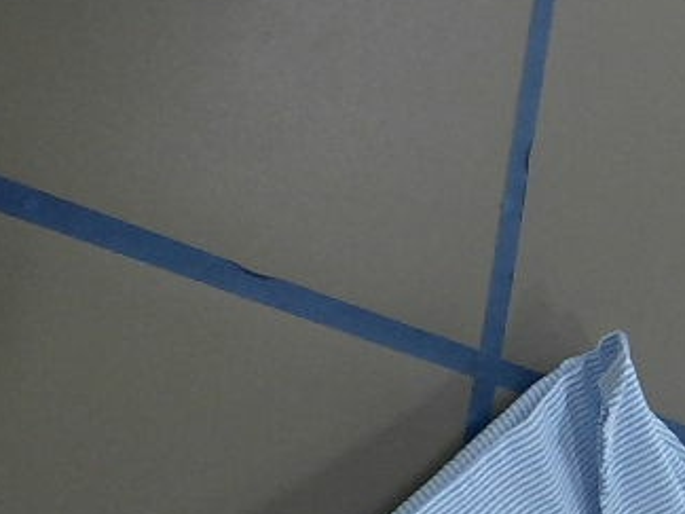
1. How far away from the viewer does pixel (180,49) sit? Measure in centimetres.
30.1 centimetres
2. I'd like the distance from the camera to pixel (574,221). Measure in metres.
0.374 metres
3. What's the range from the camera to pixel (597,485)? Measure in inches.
13.2 inches
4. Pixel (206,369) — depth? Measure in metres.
0.292 metres
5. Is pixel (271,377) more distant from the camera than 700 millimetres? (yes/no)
No
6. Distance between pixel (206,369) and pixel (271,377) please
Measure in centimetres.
2.2 centimetres
